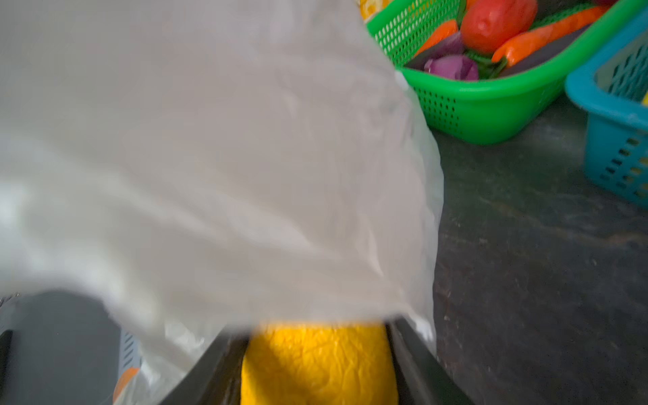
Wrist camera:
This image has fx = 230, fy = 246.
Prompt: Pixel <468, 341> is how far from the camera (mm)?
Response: 192

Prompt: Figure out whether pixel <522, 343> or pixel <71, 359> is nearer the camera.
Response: pixel <522, 343>

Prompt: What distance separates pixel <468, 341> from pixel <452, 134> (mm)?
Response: 203

